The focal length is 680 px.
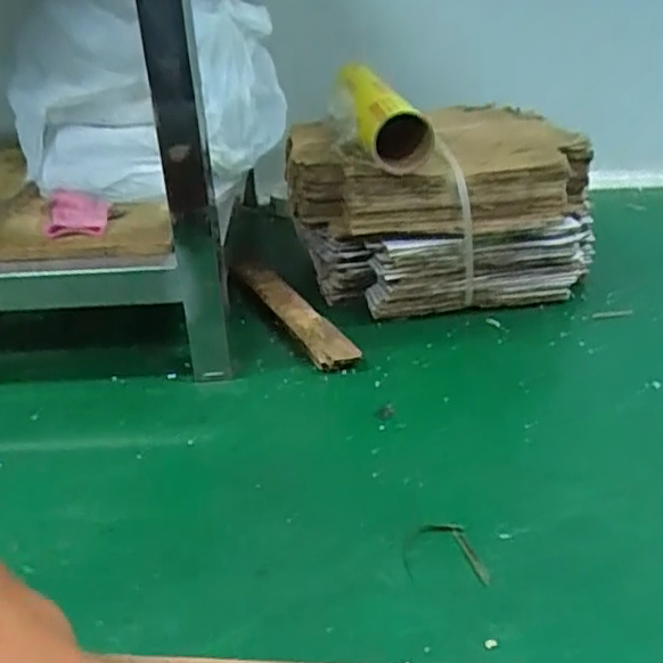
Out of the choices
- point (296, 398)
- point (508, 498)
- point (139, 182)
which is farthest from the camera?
point (139, 182)

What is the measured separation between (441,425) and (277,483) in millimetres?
214

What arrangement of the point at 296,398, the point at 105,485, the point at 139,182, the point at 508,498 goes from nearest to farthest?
1. the point at 508,498
2. the point at 105,485
3. the point at 296,398
4. the point at 139,182

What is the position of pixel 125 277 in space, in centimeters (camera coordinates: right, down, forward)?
(-25.5, -6.7, 83.8)

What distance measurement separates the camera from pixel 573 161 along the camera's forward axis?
0.98 m

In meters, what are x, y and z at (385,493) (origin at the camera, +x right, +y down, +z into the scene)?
(0.059, 0.176, 0.733)

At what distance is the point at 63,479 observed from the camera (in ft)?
2.65

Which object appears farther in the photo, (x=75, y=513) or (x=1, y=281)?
(x=1, y=281)

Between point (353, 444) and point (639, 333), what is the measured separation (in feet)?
1.62

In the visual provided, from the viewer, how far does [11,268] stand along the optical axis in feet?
2.80

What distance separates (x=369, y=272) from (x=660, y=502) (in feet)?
1.65

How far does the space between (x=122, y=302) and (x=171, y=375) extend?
13.5 cm

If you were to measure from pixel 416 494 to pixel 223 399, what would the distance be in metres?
0.30

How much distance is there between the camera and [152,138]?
960 millimetres

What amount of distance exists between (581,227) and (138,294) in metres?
0.67

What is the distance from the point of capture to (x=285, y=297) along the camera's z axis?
1072 mm

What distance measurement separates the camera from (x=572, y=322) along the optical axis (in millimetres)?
1012

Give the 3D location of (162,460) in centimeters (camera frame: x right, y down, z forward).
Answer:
(-20.0, 15.3, 79.9)

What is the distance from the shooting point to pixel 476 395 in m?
0.87

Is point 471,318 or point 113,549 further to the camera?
point 471,318

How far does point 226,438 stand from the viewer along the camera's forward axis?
837mm

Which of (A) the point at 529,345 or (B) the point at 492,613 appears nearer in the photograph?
(B) the point at 492,613

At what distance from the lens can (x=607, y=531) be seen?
2.203ft
